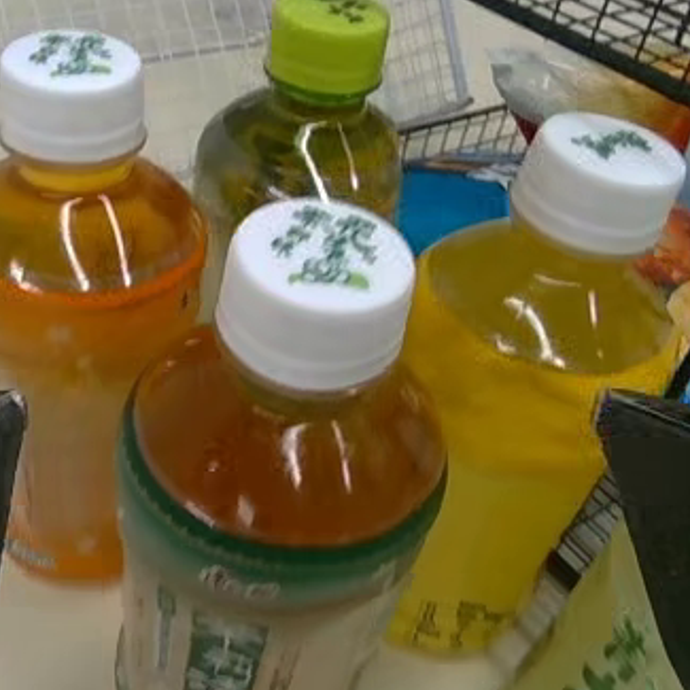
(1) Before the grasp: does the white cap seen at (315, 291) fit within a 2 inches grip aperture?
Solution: Yes.
